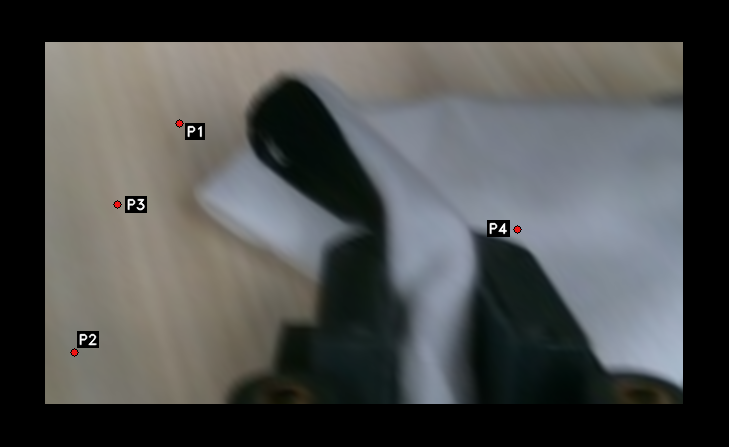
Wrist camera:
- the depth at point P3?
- It's about 12 centimetres away.
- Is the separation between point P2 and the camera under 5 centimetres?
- Nope
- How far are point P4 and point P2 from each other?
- Roughly 8 centimetres.
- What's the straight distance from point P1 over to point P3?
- About 2 centimetres.
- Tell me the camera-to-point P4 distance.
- About 12 centimetres.
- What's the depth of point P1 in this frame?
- 13 centimetres, roughly.
